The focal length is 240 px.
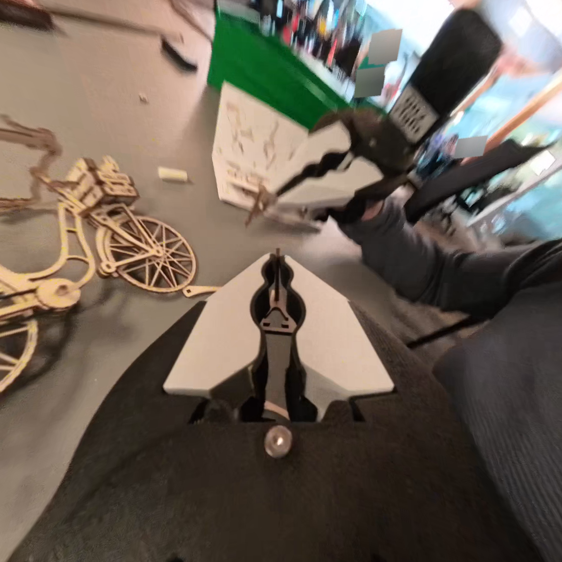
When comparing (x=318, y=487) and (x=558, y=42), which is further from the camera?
(x=558, y=42)

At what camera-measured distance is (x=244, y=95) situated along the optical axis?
1.021ft

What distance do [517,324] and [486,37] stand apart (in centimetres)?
24.5

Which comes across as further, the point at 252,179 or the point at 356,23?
the point at 356,23

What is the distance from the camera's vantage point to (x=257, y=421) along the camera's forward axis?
16.5cm

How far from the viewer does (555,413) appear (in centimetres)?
16.9

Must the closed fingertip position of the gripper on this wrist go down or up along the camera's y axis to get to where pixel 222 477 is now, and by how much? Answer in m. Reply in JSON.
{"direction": "down", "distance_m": 0.053}

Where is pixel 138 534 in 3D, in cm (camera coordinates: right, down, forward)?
(-2.3, 4.2, 3.9)

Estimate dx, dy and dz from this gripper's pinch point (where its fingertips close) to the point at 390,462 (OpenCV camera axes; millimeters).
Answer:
(22, 51, -105)

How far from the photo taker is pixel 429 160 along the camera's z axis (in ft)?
13.332

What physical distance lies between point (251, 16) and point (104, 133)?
18.09 inches

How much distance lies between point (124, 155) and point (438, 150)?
5.229 m

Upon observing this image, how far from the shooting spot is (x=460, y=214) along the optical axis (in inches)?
177.37

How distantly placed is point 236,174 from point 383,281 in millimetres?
275

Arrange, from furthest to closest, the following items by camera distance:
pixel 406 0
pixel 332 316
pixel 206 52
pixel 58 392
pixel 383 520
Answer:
pixel 406 0 → pixel 206 52 → pixel 58 392 → pixel 332 316 → pixel 383 520

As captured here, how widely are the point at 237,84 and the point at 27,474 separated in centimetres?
54.5

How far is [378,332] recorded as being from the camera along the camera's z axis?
0.271 feet

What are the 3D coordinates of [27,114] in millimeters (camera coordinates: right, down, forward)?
(-217, -143, 202)

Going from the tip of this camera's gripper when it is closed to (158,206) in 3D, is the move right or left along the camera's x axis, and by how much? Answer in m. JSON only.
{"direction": "left", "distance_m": 0.116}

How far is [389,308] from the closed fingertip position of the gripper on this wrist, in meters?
0.257

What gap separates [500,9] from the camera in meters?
4.135

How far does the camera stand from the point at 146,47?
1.262 feet

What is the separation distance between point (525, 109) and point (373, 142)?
246.65 inches

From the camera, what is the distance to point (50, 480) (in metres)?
0.105

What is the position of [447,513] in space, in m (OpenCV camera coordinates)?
(0.029, 0.040, 0.041)

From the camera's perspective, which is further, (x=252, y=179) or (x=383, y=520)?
(x=252, y=179)

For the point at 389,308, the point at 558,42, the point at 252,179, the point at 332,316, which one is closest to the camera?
the point at 332,316
